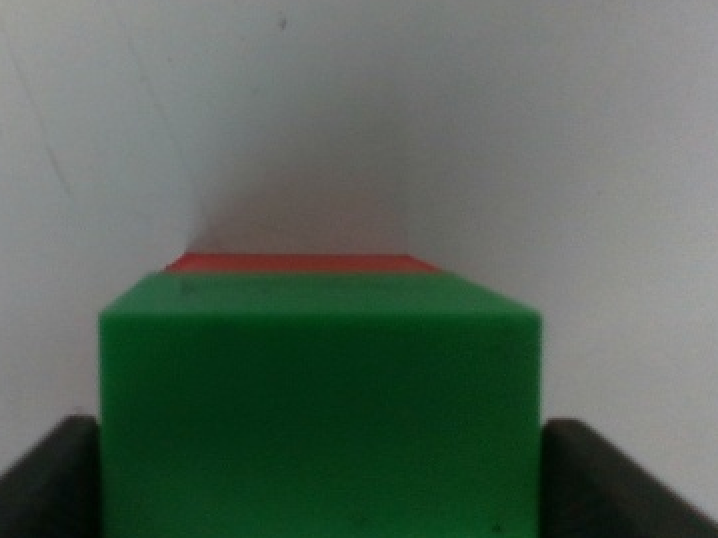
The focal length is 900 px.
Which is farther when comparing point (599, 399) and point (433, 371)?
point (599, 399)

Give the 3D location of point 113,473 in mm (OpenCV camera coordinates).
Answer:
(-28, 24, 102)

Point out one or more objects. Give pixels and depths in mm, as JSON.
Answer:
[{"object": "green cube", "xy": [323, 435], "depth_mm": 105}]

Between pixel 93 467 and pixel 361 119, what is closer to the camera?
pixel 93 467

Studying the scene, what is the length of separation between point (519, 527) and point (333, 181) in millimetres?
98

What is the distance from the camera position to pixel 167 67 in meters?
0.184

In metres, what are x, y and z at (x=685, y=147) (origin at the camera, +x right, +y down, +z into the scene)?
(0.068, -0.026, 0.201)

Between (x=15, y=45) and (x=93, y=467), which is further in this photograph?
(x=15, y=45)

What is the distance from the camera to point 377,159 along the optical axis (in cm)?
19.2

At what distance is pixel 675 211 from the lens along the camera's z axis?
0.201 metres

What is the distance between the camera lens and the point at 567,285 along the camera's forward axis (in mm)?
199

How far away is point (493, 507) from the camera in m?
0.109

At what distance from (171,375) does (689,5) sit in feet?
0.488

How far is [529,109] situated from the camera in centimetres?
19.6

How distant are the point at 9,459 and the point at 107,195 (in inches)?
2.35

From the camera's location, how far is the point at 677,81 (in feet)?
0.656

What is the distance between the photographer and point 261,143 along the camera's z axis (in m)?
0.188

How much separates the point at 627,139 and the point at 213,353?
126 mm
